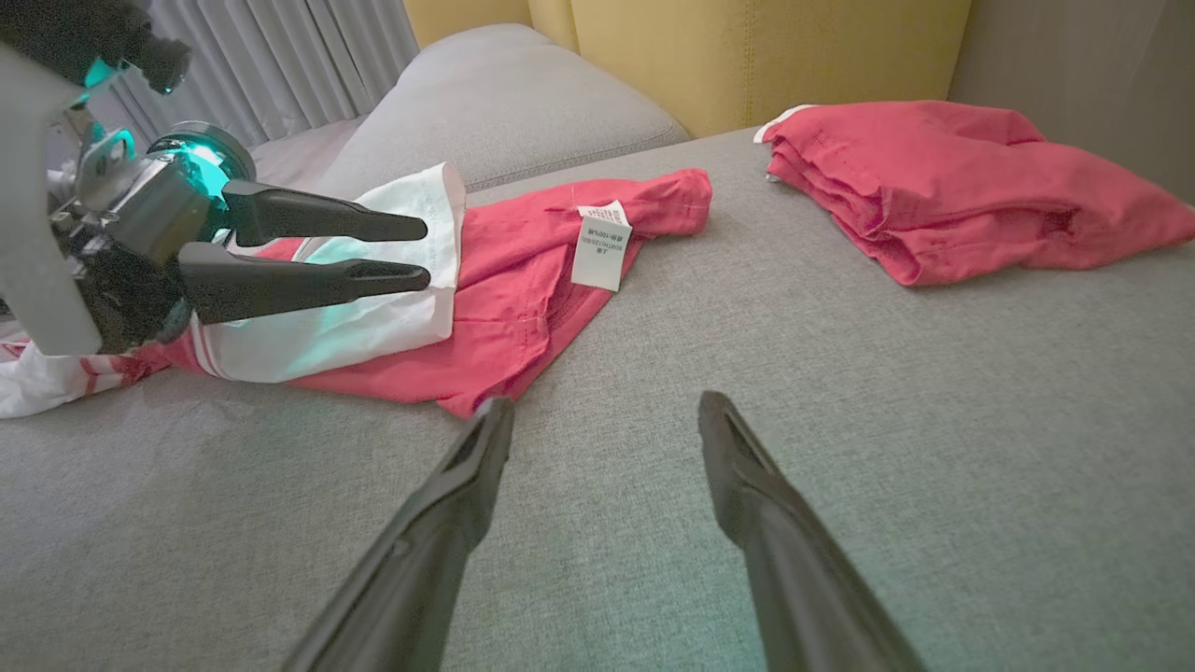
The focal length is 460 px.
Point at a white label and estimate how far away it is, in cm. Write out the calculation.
Position in the image: (603, 239)
Edges: (597, 287), (607, 205)
Size in the image = sqrt((607 - 597)^2 + (287 - 205)^2) = 83 px
Physical size: about 4.4 cm
Distance from the camera = focal length * physical size / size in the image = 460 * 4.4 / 83 = 24.4 cm
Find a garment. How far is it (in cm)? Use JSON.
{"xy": [525, 311], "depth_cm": 20.9}
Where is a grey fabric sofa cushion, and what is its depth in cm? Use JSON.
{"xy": [499, 105], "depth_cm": 70.5}
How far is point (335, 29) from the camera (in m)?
2.79
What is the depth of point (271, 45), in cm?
275.4
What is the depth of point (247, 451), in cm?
20.1
